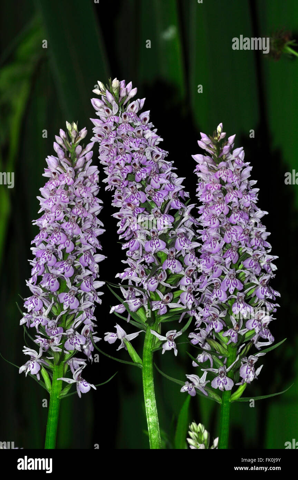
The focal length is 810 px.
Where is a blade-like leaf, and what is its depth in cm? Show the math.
Position in the image: (261, 397)
Edge pixels: (231, 401), (293, 384)
Apparent size = sqrt((293 - 231)**2 + (401 - 384)**2) = 64 px
Real size ~ 3.2 cm
Depth = focal length * real size / apparent size = 810 * 3.2 / 64 = 40.5 cm
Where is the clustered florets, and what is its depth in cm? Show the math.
Position in the image: (66, 261)
Edge pixels: (64, 378), (73, 125)
Apparent size = sqrt((73 - 64)**2 + (378 - 125)**2) = 253 px
Real size ~ 12.7 cm
Depth = focal length * real size / apparent size = 810 * 12.7 / 253 = 40.7 cm
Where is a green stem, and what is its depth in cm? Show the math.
Position in the image: (151, 390)
Edge pixels: (146, 326), (153, 448)
Apparent size = sqrt((153 - 146)**2 + (448 - 326)**2) = 122 px
Real size ~ 6.2 cm
Depth = focal length * real size / apparent size = 810 * 6.2 / 122 = 41.2 cm
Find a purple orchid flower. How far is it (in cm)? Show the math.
Position in the image: (168, 339)
Edge pixels: (150, 329), (177, 351)
Apparent size = sqrt((177 - 150)**2 + (351 - 329)**2) = 35 px
Real size ~ 1.7 cm
Depth = focal length * real size / apparent size = 810 * 1.7 / 35 = 39.3 cm
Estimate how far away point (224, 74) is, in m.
0.538
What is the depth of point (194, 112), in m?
0.547
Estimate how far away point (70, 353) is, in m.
0.407
